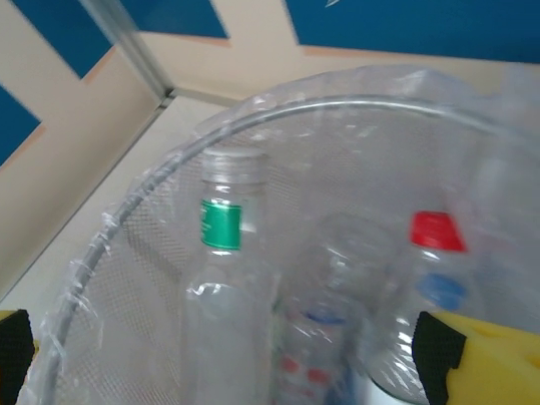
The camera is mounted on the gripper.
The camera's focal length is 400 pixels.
Prompt: If the red cap at (434, 231) is tapped gently on its right side as the camera sees it, so it shifts a bit, are the bottle at (231, 281) and the red cap at (434, 231) further apart or closer together afterwards?
Response: closer together

Prompt: Would the red cap at (434, 231) be in the half of this photo touching the neighbouring image if the neighbour went on the right?
Response: yes

